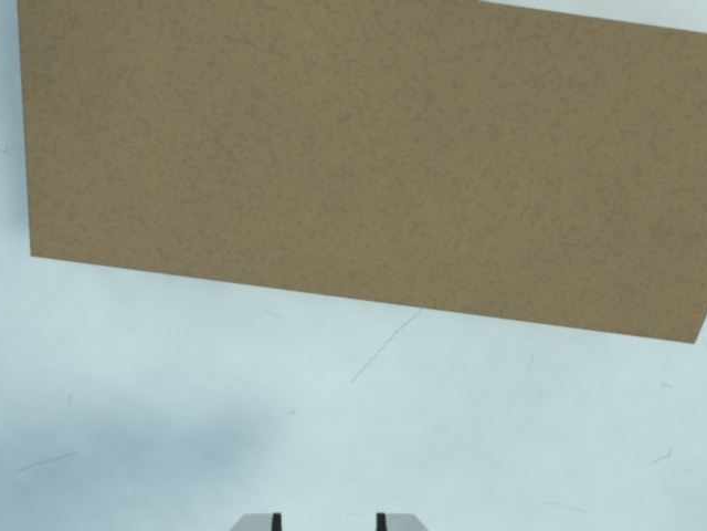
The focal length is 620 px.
Q: Depth estimate for pixel <356, 124>, please. (in cm) Number only.
A: 13.5
Q: Need depth of pixel <429, 121> from the camera. (in cm) Number only.
A: 13.5
Q: Check: the box at pixel <401, 153> nearer than 7 centimetres to camera?
A: No
